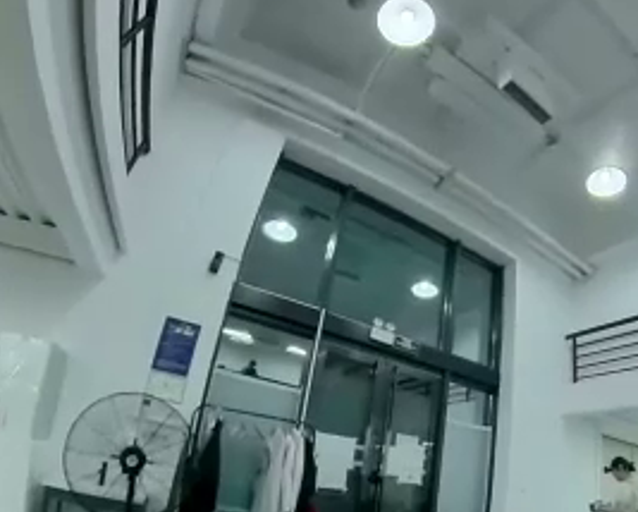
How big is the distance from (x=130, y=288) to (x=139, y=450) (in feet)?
5.146

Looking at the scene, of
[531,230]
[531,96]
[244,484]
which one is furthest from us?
[531,230]

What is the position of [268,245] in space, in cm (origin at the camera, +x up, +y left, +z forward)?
(12.5, 55.4, 425.6)

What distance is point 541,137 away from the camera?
13.716 ft

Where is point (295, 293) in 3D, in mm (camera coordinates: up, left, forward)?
(-397, 267, 4105)

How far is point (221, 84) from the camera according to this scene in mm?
4303

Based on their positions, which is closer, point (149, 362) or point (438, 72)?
point (149, 362)

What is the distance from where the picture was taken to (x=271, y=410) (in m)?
3.347

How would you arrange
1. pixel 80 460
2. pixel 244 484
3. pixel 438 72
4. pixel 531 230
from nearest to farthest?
pixel 80 460, pixel 244 484, pixel 438 72, pixel 531 230

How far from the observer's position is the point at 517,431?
12.752ft

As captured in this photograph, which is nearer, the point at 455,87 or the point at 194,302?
the point at 194,302

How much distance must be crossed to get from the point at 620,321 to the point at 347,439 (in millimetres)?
4471

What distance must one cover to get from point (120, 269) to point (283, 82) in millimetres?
2539

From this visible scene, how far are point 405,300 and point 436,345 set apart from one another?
73.8 centimetres

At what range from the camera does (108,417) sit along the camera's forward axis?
6.864 feet

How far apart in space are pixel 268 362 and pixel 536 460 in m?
3.884

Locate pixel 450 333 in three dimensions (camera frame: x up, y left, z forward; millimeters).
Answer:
(-981, -1746, 4585)

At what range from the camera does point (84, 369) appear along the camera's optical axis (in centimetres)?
272.9

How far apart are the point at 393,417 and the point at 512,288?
2899 millimetres

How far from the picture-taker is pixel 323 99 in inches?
169.36

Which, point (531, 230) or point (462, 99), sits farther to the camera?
point (531, 230)

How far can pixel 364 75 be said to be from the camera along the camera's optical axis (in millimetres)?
4994

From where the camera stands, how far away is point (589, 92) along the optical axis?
416.8cm
